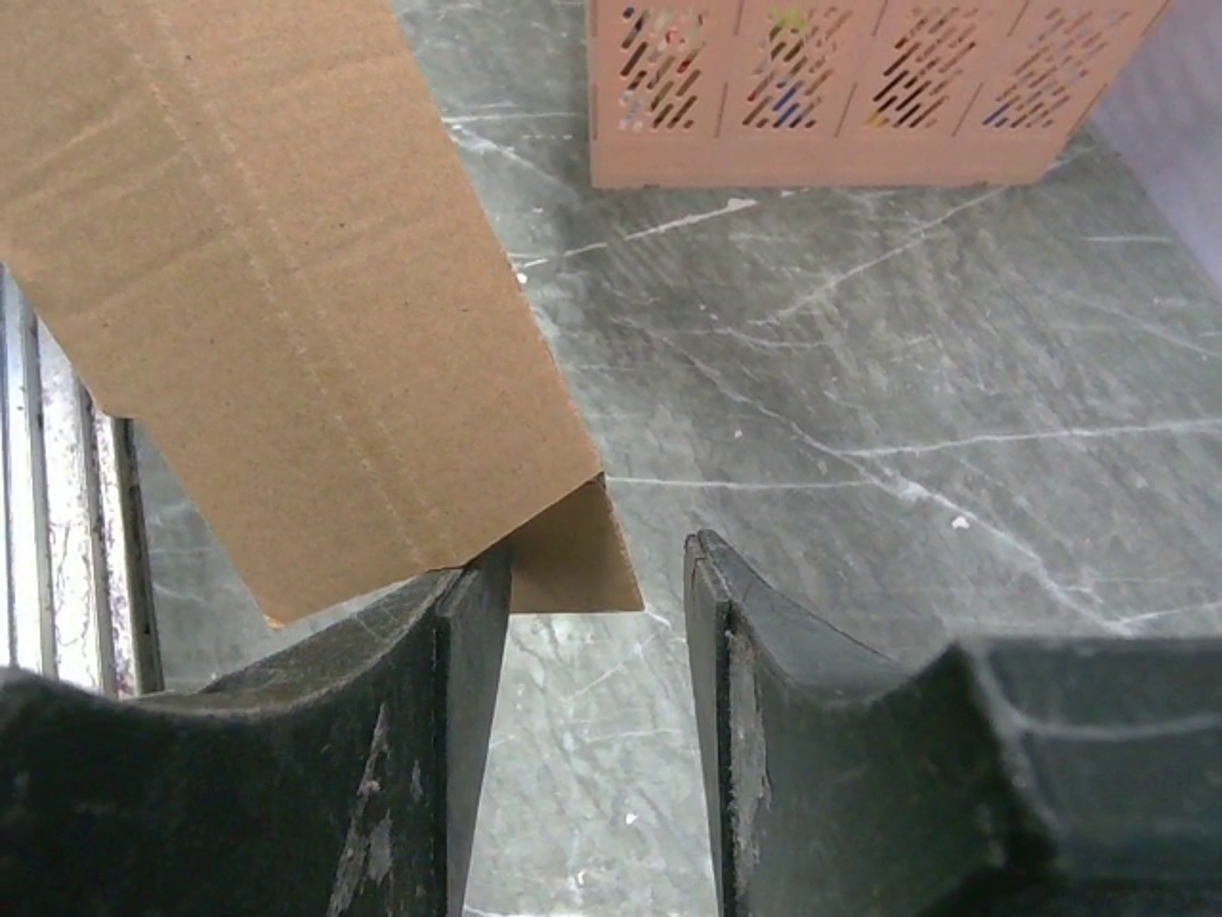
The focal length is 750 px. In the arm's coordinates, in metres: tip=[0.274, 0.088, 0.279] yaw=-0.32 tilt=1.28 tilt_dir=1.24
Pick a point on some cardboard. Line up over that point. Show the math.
Cardboard: pixel (249, 237)
Going straight down, the gripper lands at: (606, 684)
Error right in the image ≈ -0.052 m
Error up in the image ≈ 0.026 m
Image right, in the arm's axes = (cos(yaw), sin(yaw)) = (cos(-0.32), sin(-0.32)) = (0.949, -0.315)
Image up, in the arm's axes = (-sin(yaw), cos(yaw)) = (0.315, 0.949)
Move = error right × image right + error up × image up = -0.052 × (0.949, -0.315) + 0.026 × (0.315, 0.949) = (-0.041, 0.041) m
New position = tip + move = (0.274, 0.088) + (-0.041, 0.041) = (0.233, 0.129) m
Length of the move = √((-0.041)² + 0.041²) = 0.058 m
Lined up before the move (within 0.02 m)? 0.058 ≥ 0.02, so no
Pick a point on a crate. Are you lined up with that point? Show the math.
Crate: pixel (711, 90)
Going straight down, the gripper lands at: (606, 684)
Error right in the image ≈ 0.059 m
Error up in the image ≈ 0.342 m
Image right, in the arm's axes = (cos(yaw), sin(yaw)) = (cos(-0.32), sin(-0.32)) = (0.949, -0.315)
Image up, in the arm's axes = (-sin(yaw), cos(yaw)) = (0.315, 0.949)
Move = error right × image right + error up × image up = 0.059 × (0.949, -0.315) + 0.342 × (0.315, 0.949) = (0.164, 0.306) m
New position = tip + move = (0.274, 0.088) + (0.164, 0.306) = (0.438, 0.394) m
Length of the move = √(0.164² + 0.306²) = 0.347 m
Lined up (within 0.02 m)? 0.347 ≥ 0.02, so no
